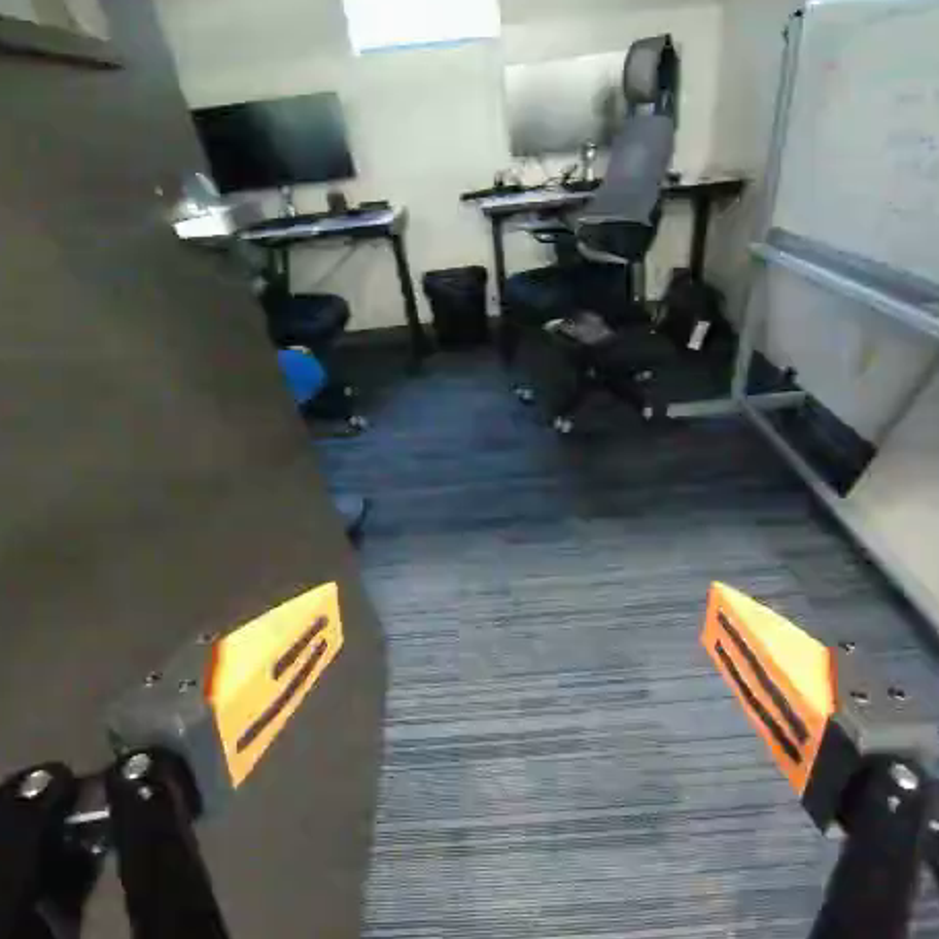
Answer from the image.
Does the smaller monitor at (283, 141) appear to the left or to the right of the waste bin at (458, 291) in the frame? left
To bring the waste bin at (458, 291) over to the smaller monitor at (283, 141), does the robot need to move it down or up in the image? up
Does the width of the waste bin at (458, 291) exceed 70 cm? no
